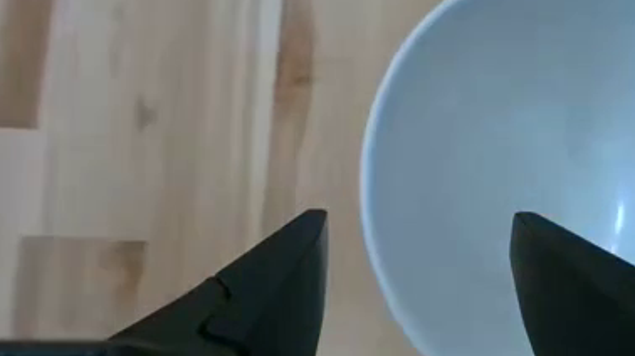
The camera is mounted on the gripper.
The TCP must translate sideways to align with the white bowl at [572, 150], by 7 centimeters to the right.
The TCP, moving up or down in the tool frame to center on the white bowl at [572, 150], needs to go 3 centimeters down.
